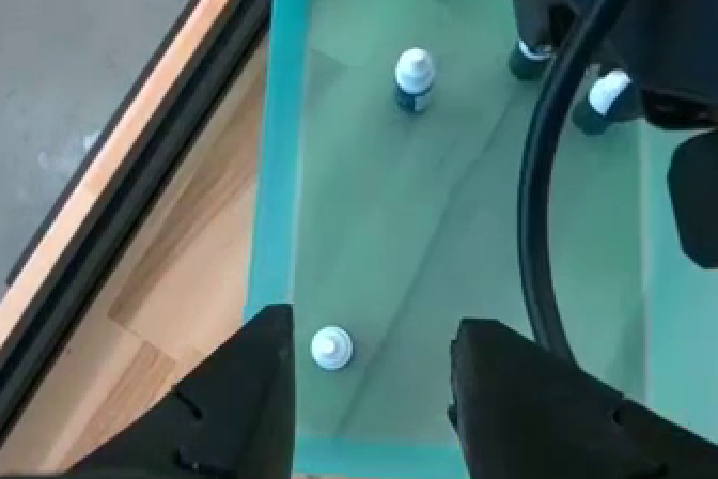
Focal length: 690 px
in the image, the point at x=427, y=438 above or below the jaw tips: below
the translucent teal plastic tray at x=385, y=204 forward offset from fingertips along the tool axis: 23.0 centimeters
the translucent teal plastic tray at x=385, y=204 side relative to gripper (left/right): right
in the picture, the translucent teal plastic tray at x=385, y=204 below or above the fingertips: above
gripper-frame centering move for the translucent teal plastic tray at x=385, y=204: right: 2.3 centimeters / down: 5.6 centimeters
